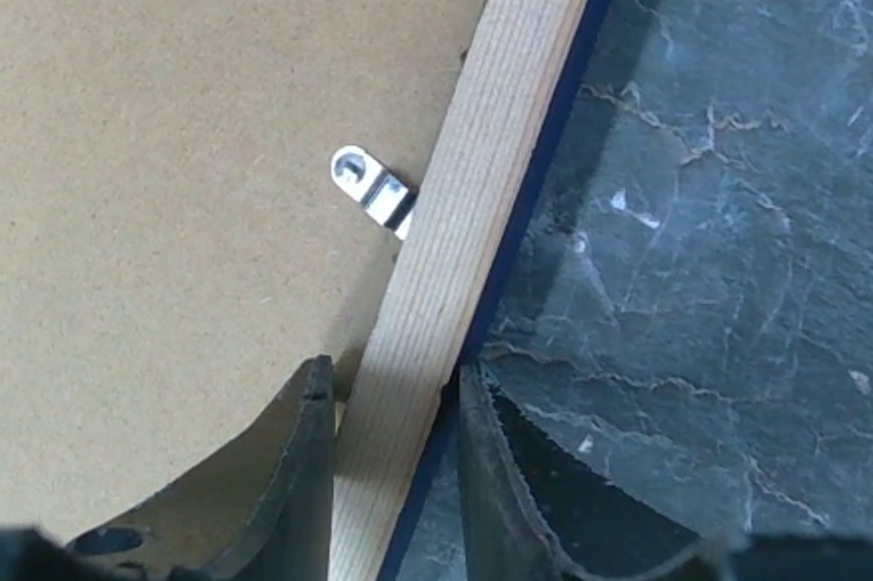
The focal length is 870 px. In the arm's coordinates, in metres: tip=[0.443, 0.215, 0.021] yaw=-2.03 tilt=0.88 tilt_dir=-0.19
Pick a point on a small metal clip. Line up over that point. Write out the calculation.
Small metal clip: at (364, 178)
Where the gripper would land: (398, 376)
Offset right in the picture ≈ -0.007 m
Offset up in the picture ≈ 0.034 m
Picture right, in the arm's axes = (cos(yaw), sin(yaw)) = (cos(-2.03), sin(-2.03)) = (-0.443, -0.896)
Picture up, in the arm's axes = (-sin(yaw), cos(yaw)) = (0.896, -0.443)
Move = offset right · picture right + offset up · picture up = -0.007 · (-0.443, -0.896) + 0.034 · (0.896, -0.443) = (0.034, -0.009) m
New position = tip + move = (0.443, 0.215) + (0.034, -0.009) = (0.477, 0.206) m
Length of the move = √(0.034² + (-0.009)²) = 0.035 m
Lined up before the move (within 0.02 m)? 0.035 ≥ 0.02, so no
